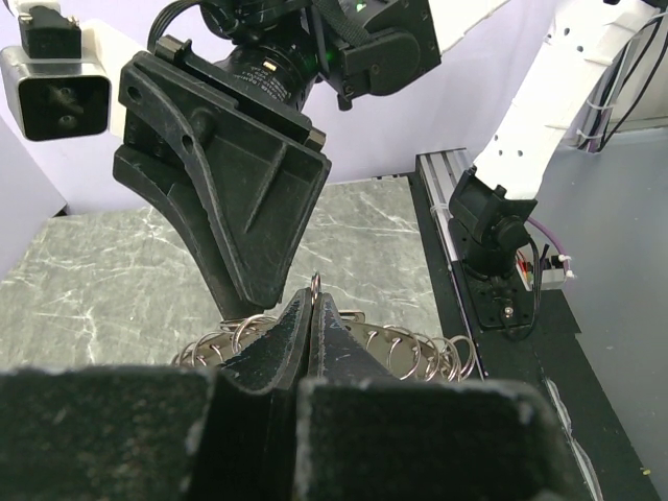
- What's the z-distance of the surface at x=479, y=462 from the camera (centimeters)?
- 2.9 cm
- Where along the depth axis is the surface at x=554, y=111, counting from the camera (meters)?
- 0.386 m
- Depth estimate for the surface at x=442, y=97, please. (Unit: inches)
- 27.3 in
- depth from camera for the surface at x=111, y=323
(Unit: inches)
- 23.2 in
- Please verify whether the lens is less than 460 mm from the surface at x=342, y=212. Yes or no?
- no
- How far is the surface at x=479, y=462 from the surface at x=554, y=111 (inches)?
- 17.2 in
